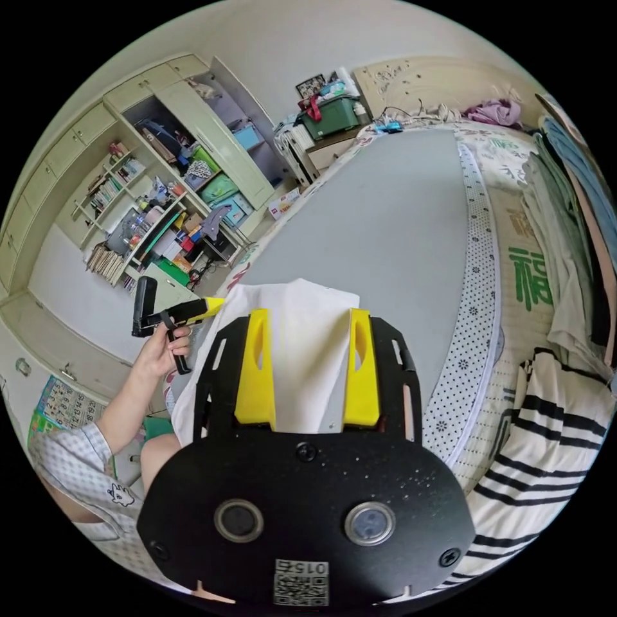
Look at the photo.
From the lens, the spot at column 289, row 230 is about 55.0 cm away.
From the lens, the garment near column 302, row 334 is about 21.5 cm away.
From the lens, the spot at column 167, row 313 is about 28.8 cm away.
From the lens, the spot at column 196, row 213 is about 190.6 cm away.
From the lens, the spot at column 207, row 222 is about 157.4 cm away.
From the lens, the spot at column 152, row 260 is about 179.7 cm away.
